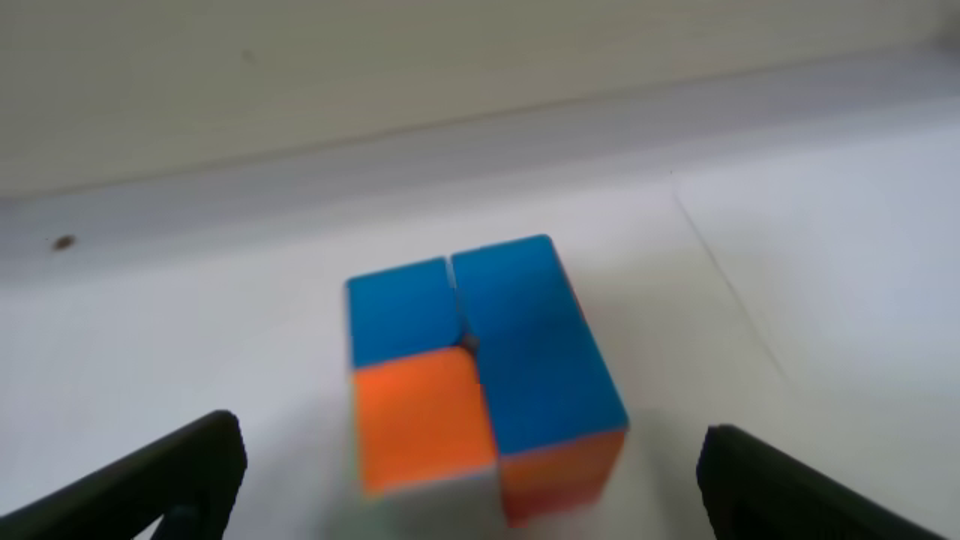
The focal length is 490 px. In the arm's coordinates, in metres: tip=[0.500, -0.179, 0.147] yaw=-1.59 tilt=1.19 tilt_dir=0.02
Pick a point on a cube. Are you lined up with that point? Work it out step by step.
Cube: at (480, 368)
Where the gripper would land, going straight down: (478, 425)
Offset right in the picture: about 0.001 m
Offset up in the picture: about 0.011 m
Picture right, in the arm's axes = (cos(yaw), sin(yaw)) = (cos(-1.59), sin(-1.59)) = (-0.019, -1.000)
Picture up, in the arm's axes = (-sin(yaw), cos(yaw)) = (1.000, -0.019)
Move = offset right * picture right + offset up * picture up = 0.001 * (-0.019, -1.000) + 0.011 * (1.000, -0.019) = (0.011, -0.001) m
New position = tip + move = (0.500, -0.179) + (0.011, -0.001) = (0.511, -0.180) m
Distance to move = sqrt(0.011^2 + (-0.001)^2) = 0.011 m
Lined up (within 0.02 m)? 0.011 < 0.02, so yes
